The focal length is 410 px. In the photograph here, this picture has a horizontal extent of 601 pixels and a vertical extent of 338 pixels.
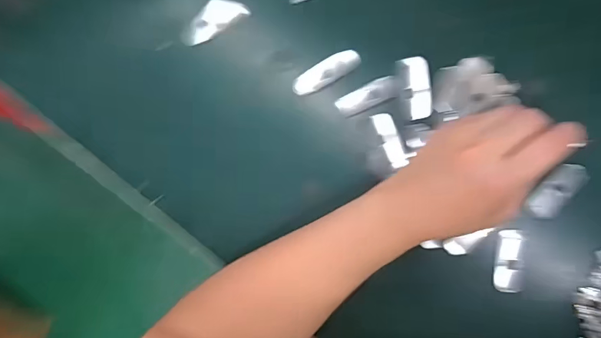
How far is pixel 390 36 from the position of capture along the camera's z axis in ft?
1.173

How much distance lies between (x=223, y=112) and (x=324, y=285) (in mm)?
174

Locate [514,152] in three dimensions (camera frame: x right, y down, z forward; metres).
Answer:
(0.126, -0.010, 0.235)

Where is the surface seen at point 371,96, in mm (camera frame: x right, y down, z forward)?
(59, -59, 336)

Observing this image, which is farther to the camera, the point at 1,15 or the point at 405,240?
the point at 1,15

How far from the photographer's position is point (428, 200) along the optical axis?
0.258 metres

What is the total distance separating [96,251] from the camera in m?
1.409

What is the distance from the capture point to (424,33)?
1.149 ft

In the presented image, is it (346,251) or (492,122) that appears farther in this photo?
(346,251)

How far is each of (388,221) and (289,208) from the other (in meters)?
0.102

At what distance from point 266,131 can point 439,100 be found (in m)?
0.149

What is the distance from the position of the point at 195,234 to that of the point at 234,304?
0.077m

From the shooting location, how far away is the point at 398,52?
0.355 metres

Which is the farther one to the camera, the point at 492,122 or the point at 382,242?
the point at 382,242

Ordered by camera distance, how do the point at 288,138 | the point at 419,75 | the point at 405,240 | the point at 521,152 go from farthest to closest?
the point at 288,138 > the point at 419,75 > the point at 405,240 > the point at 521,152

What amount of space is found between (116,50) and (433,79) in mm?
289

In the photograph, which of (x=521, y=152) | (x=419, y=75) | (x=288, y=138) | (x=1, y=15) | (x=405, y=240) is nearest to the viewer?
(x=521, y=152)

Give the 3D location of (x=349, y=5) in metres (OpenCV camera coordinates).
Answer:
(0.043, -0.143, 0.358)

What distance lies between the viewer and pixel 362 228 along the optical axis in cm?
28.7

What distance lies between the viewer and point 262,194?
358 millimetres

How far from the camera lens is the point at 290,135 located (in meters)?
0.355

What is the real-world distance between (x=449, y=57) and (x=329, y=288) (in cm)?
21.9

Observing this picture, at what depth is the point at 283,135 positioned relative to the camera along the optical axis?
0.356 m
